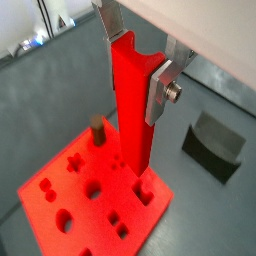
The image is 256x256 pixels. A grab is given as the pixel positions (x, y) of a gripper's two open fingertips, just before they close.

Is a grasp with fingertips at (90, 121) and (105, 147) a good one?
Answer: Yes

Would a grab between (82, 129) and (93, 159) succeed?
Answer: No

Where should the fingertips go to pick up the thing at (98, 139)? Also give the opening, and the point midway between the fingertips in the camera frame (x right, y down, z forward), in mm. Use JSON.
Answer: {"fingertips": [[87, 136], [109, 129]], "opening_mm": 51, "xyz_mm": [-62, 7, 369]}

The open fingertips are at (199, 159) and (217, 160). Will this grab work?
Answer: No

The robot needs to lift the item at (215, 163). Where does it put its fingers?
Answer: [[179, 138], [201, 137]]

